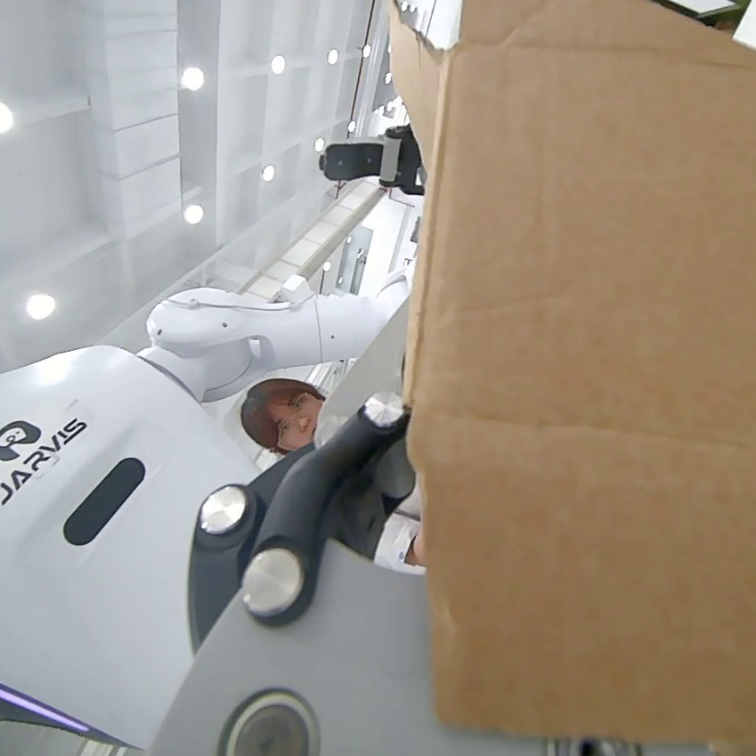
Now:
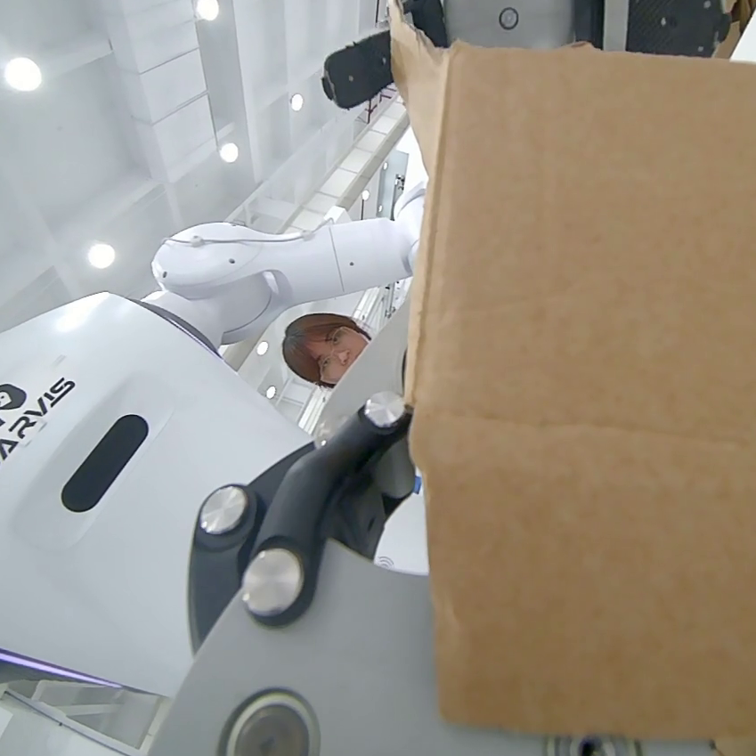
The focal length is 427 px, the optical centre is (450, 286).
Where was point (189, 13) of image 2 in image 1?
[173, 81]
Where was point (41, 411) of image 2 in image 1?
[55, 448]
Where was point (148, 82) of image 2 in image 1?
[121, 140]
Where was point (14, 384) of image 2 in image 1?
[29, 421]
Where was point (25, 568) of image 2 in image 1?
[23, 596]
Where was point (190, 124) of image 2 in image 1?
[157, 183]
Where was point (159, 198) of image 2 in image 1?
[113, 252]
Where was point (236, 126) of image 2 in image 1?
[204, 190]
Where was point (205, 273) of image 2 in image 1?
[198, 334]
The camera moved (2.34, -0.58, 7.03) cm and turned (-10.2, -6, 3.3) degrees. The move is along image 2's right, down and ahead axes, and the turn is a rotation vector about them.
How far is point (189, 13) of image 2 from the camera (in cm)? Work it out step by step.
Same point in image 1: (173, 81)
Lens distortion: too large to triangulate
Depth ≈ 392.4 cm
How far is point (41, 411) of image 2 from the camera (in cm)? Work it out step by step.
Same point in image 1: (55, 448)
Lens distortion: too large to triangulate
Depth ≈ 26.7 cm
